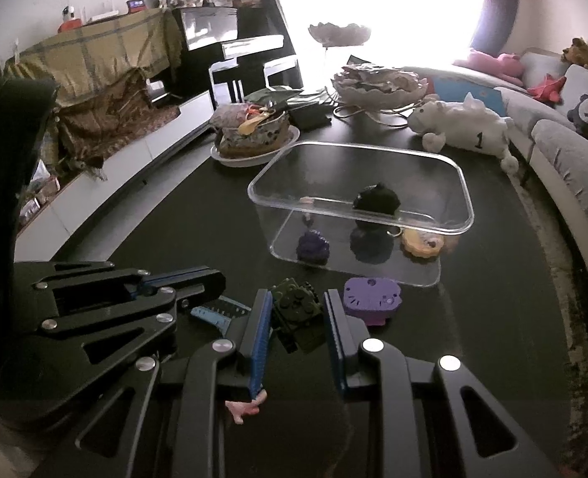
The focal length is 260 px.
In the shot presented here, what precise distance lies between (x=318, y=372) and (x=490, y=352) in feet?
0.594

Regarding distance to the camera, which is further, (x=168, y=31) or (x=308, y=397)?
(x=168, y=31)

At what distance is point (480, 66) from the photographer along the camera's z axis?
137.2cm

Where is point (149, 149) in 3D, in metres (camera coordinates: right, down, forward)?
(-0.827, -0.499, 1.229)

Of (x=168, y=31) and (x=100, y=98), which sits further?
(x=168, y=31)

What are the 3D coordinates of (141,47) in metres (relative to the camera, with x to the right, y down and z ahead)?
(-0.990, -1.217, 1.081)

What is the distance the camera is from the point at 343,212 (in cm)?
22.5

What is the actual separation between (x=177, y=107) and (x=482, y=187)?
1.605 meters

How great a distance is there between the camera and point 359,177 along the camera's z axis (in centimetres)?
35.0

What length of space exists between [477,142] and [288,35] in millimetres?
2522

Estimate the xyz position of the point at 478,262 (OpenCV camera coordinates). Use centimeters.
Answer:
(23.6, 3.3, 26.7)

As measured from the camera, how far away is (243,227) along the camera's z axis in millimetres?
375

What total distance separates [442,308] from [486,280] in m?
0.079

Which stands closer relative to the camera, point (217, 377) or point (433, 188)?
point (217, 377)

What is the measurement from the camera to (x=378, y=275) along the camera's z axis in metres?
0.282

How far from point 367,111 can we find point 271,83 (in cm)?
195.1

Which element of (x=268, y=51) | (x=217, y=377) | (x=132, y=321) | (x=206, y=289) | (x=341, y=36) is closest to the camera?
(x=217, y=377)

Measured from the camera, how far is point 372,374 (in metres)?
0.069

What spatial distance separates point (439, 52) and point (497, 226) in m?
2.600

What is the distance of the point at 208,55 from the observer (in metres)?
1.369

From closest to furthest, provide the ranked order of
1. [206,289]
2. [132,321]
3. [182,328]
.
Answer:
[132,321] → [206,289] → [182,328]

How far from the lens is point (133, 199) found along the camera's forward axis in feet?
4.377

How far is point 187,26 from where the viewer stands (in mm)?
1260
